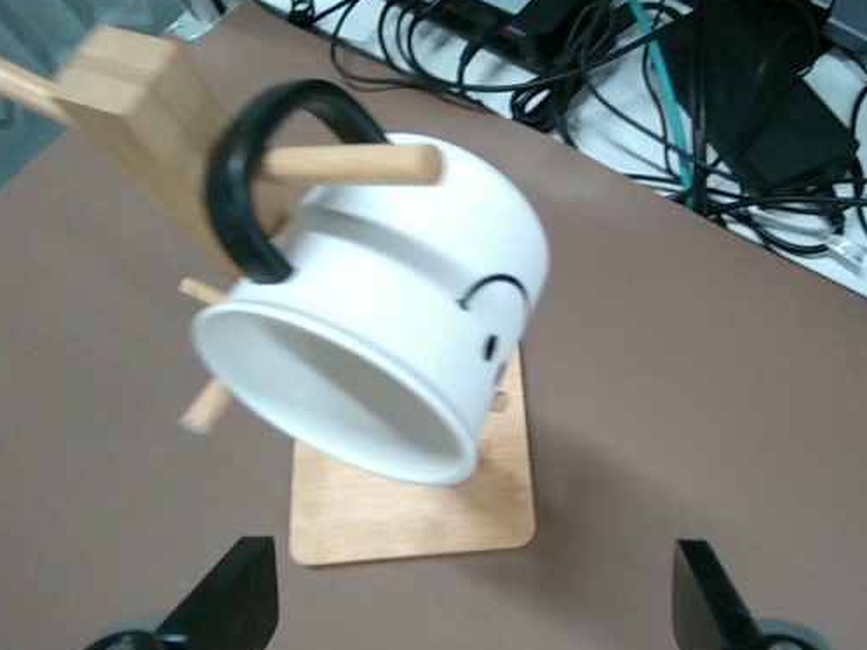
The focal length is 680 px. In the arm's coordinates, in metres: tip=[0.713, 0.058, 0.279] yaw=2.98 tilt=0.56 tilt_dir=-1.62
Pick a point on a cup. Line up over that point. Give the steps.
Cup: at (382, 331)
Spot straight below the gripper: (538, 625)
Offset right in the picture ≈ -0.022 m
Offset up in the picture ≈ 0.060 m
Picture right, in the arm's axes = (cos(yaw), sin(yaw)) = (cos(2.98), sin(2.98)) = (-0.987, 0.161)
Picture up, in the arm's axes = (-sin(yaw), cos(yaw)) = (-0.161, -0.987)
Move = offset right × picture right + offset up × picture up = -0.022 × (-0.987, 0.161) + 0.060 × (-0.161, -0.987) = (0.012, -0.063) m
Target = tip + move = (0.713, 0.058) + (0.012, -0.063) = (0.725, -0.005) m
Distance to move = √(0.012² + (-0.063)²) = 0.064 m
Lined up before moving (within 0.02 m)? 0.064 ≥ 0.02, so no
